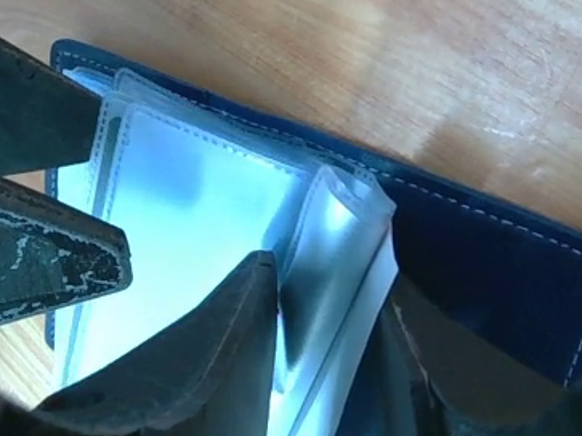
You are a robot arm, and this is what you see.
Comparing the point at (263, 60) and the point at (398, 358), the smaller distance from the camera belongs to the point at (398, 358).
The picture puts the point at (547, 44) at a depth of 11.9 cm.
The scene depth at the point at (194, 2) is 16.7 cm.
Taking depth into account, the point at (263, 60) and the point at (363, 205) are 5.1 cm apart.
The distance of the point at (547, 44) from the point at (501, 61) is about 0.9 cm.
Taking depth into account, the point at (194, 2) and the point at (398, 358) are 10.7 cm apart.
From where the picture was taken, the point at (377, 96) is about 14.3 cm away.
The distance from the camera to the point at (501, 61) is 12.5 cm.
